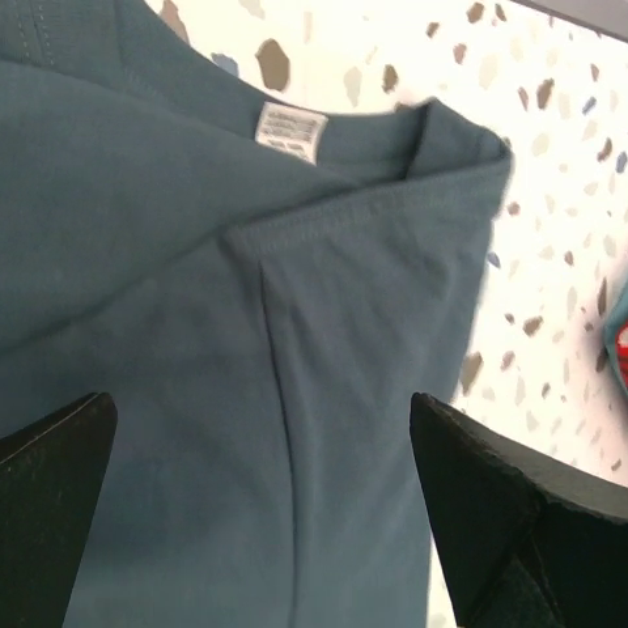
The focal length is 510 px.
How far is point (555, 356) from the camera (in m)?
0.324
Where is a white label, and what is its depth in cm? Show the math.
Pixel: (287, 130)
Edges: (284, 151), (295, 109)
Size in the image = sqrt((295 - 284)**2 + (151 - 109)**2) = 43 px
True size ~ 1.7 cm
Distance = focal length * true size / size in the image = 510 * 1.7 / 43 = 20.2 cm
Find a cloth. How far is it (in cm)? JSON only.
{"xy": [84, 228], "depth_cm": 16.9}
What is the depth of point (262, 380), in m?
0.212
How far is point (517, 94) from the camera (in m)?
0.273
